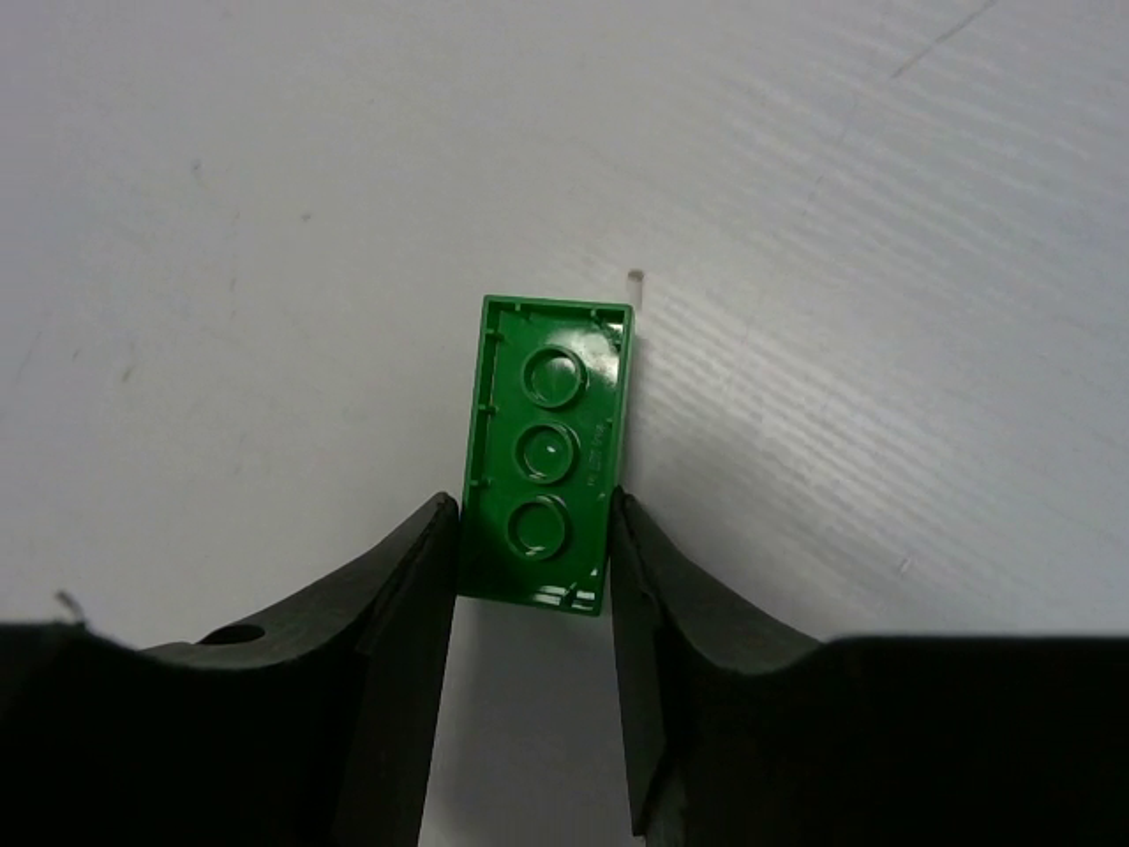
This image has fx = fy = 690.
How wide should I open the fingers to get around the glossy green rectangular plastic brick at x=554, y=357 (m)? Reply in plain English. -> roughly 0.031 meters
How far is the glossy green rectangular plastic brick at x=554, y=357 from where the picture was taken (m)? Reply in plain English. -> Maybe 0.143 meters.
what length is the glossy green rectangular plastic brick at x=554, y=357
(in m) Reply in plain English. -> It's about 0.062 meters long.
